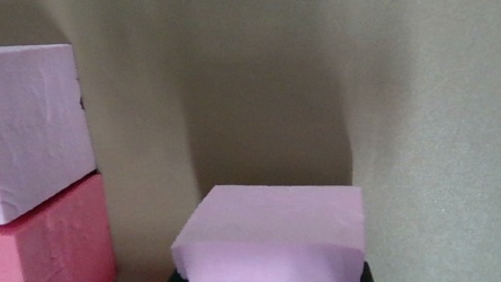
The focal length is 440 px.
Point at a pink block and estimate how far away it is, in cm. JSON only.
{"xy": [14, 142], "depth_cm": 16.4}
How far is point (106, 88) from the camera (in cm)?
20.2
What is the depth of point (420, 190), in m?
0.195
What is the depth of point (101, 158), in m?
0.213
